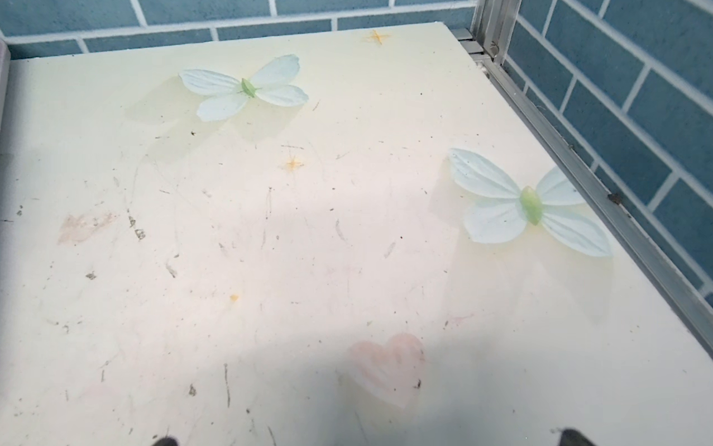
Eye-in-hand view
How far does the point at (59, 333) lie from the point of view of this shot in inches?
7.3 in

Quick one: depth of the point at (157, 174) in inches?
10.1 in

How far from the camera would you say the point at (540, 46) is in inches?
15.2 in

the depth at the point at (414, 193) in inches?
9.8 in

What distance is the point at (4, 70) from the camera at in inches?
12.5 in

ok so the point at (356, 166) and the point at (642, 311), which one is further away from the camera in this shot
the point at (356, 166)

